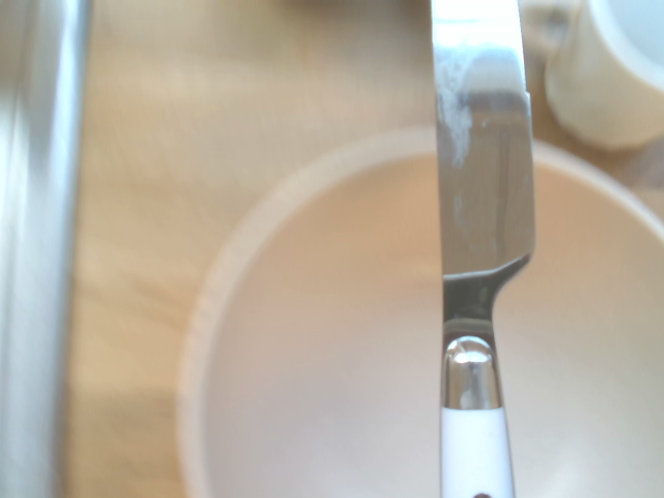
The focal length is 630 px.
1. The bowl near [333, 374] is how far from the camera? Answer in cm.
28.3 centimeters
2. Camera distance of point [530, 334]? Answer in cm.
29.4 centimeters
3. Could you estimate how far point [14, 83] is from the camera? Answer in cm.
31.7 centimeters
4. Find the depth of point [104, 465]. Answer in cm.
29.6 centimeters
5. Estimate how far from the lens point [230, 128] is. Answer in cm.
31.5 centimeters
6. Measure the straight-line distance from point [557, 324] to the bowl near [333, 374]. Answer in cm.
10.5 centimeters
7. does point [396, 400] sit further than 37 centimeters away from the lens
no
